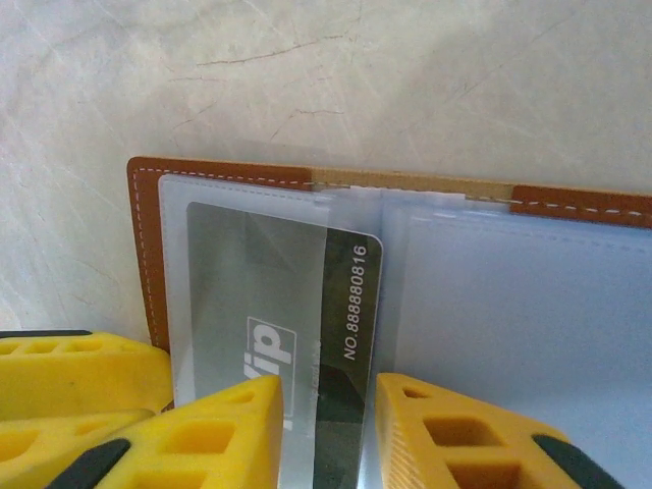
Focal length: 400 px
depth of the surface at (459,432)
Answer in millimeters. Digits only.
72
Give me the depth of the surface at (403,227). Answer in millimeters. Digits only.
85
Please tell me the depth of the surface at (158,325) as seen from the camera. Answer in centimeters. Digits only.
13.1
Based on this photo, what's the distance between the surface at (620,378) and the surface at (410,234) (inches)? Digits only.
1.8
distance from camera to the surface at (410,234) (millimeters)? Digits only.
84
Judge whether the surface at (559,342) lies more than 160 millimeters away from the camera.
no
